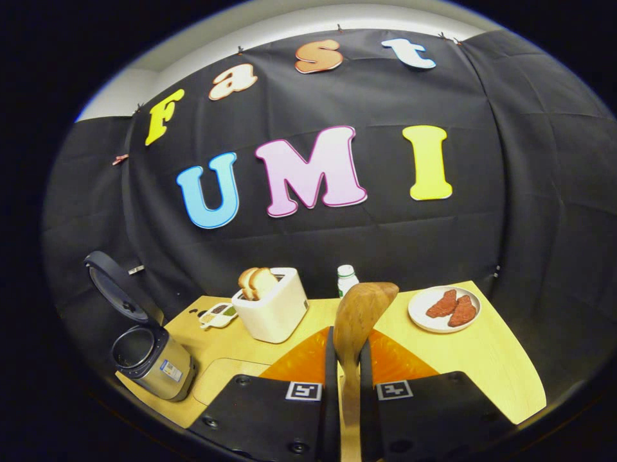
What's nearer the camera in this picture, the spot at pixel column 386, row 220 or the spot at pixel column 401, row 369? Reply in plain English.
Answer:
Out of the spot at pixel column 386, row 220 and the spot at pixel column 401, row 369, closest to the camera is the spot at pixel column 401, row 369.
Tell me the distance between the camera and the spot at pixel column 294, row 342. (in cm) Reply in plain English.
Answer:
The spot at pixel column 294, row 342 is at a depth of 49.8 cm.
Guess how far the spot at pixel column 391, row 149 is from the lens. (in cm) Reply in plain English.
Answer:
The estimated depth of the spot at pixel column 391, row 149 from the camera is 62.8 cm.
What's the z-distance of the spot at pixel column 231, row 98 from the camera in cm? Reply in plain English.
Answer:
From the look of it, the spot at pixel column 231, row 98 is 67.1 cm from the camera.
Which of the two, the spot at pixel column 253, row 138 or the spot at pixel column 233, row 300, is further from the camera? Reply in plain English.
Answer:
Measured from the camera, the farther of the spot at pixel column 253, row 138 and the spot at pixel column 233, row 300 is the spot at pixel column 253, row 138.
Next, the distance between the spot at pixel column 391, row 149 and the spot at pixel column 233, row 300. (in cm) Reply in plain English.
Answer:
The direct distance between the spot at pixel column 391, row 149 and the spot at pixel column 233, row 300 works out to 73.0 cm.
